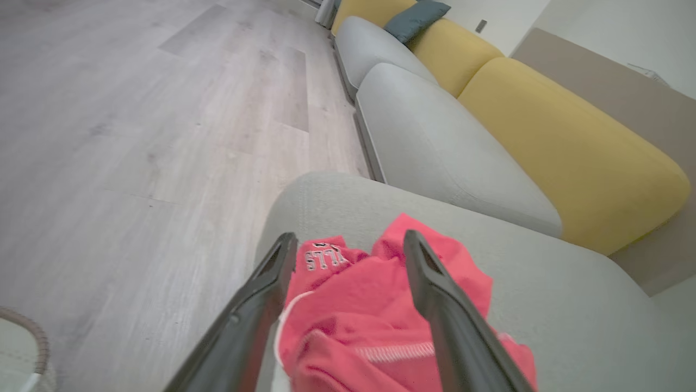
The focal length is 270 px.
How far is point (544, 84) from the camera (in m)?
1.250
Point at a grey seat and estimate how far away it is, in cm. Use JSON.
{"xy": [436, 155], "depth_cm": 85.7}
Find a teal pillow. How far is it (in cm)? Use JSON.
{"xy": [414, 19], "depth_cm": 230.1}
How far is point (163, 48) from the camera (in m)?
1.287
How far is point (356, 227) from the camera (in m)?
0.403
